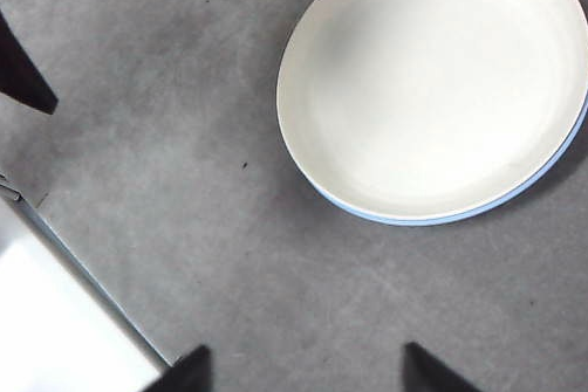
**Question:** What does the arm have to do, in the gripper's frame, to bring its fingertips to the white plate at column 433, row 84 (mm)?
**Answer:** 90 right, 36 up, 277 forward

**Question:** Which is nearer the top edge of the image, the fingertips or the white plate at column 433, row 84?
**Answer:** the white plate at column 433, row 84

